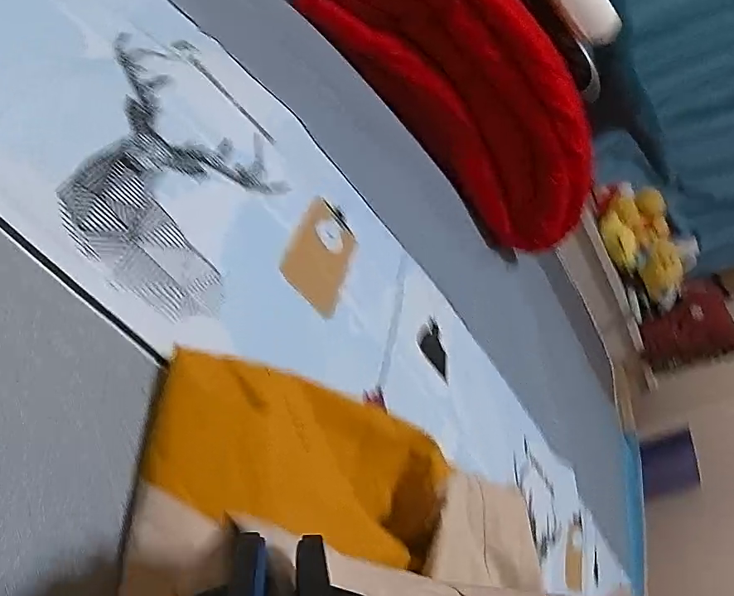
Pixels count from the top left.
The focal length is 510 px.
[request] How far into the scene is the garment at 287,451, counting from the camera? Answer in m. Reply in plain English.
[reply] 0.25 m.
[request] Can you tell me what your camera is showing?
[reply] I see a tilted view of a light blue printed surface with mustard-yellow and beige fabric lying on it, and a puffy red item beyond.
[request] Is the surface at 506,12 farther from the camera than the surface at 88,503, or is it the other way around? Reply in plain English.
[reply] Farther: the surface at 506,12
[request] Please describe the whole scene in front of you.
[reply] Your gripper's dark fingertips are at the bottom edge, near mustard-yellow and beige fabric on a pale blue surface printed with a deer and other designs. A puffy red item sits on the grey area beyond the printed surface. In the background there are yellow plush-looking objects and a teal fabric-like area.
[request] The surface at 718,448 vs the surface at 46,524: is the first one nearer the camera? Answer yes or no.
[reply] no
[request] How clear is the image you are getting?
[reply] It is somewhat blurry, especially in the background.
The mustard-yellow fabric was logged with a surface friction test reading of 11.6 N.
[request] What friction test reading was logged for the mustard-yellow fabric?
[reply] 11.6 N
